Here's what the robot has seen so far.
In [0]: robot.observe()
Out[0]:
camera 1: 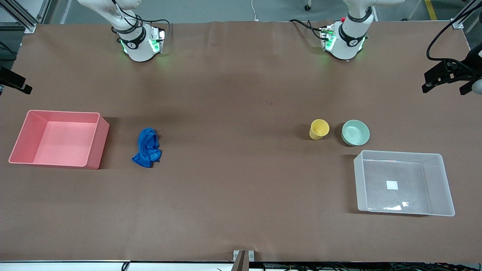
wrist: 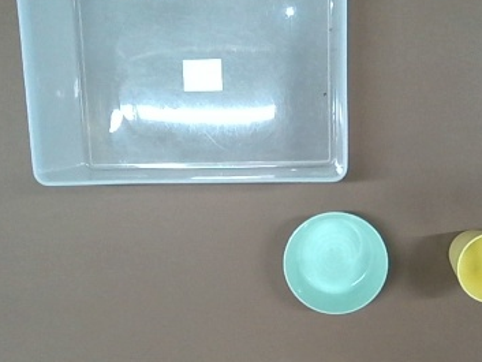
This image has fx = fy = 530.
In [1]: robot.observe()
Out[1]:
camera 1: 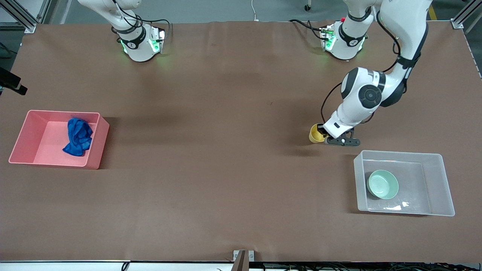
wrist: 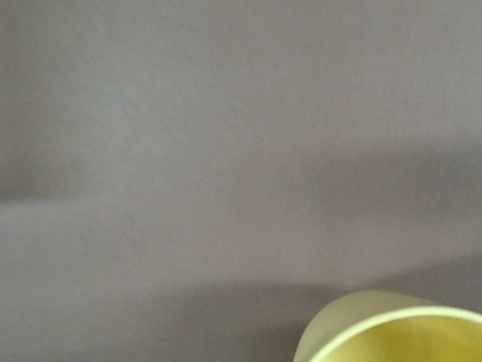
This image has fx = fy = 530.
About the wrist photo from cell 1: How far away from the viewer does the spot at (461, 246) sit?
21.3 centimetres.
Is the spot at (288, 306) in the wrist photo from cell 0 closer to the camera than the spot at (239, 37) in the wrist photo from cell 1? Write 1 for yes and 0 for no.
0
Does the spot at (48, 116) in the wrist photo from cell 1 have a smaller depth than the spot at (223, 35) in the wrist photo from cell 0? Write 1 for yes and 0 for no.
1
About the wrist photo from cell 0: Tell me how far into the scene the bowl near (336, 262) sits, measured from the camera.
63.0 centimetres.
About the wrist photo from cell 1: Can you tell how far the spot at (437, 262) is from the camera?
21.4 centimetres.
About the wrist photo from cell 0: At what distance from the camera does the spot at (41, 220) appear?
68.2 centimetres.
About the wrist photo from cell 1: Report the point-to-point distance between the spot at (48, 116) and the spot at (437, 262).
16.9 centimetres.
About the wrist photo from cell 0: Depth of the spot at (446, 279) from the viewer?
61.0 centimetres.
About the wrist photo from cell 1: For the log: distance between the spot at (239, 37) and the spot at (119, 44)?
4.7 centimetres.
